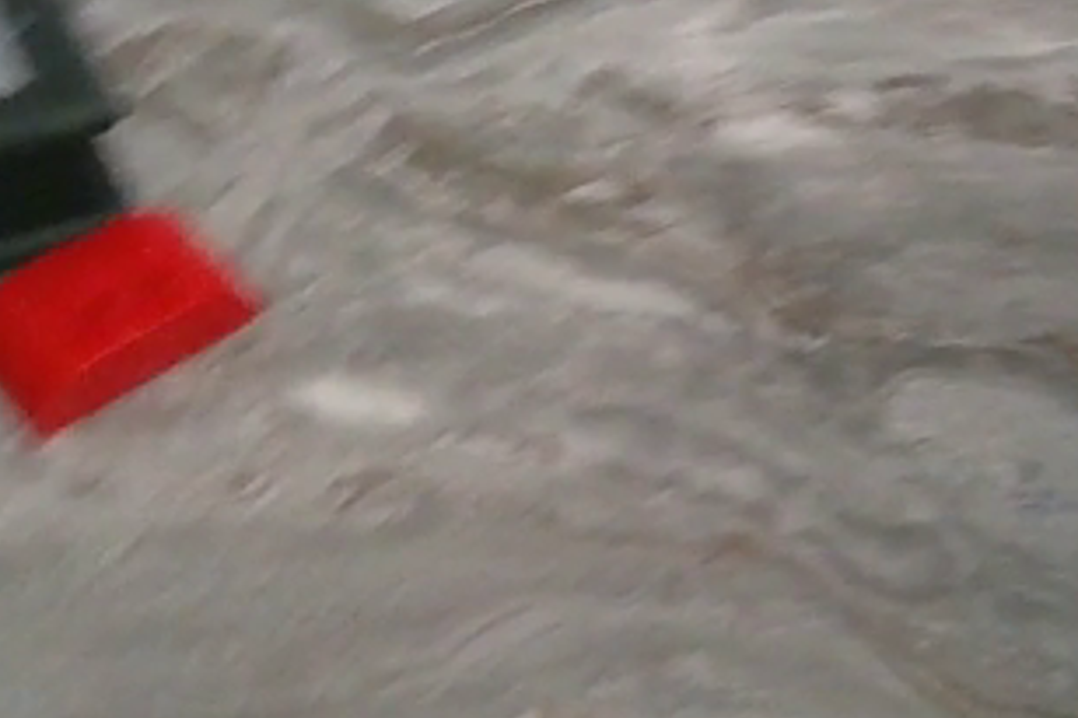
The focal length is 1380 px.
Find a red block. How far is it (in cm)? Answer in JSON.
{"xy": [124, 302], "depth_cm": 31.8}
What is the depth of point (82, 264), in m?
0.321
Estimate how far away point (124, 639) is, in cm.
29.3
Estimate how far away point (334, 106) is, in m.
0.388
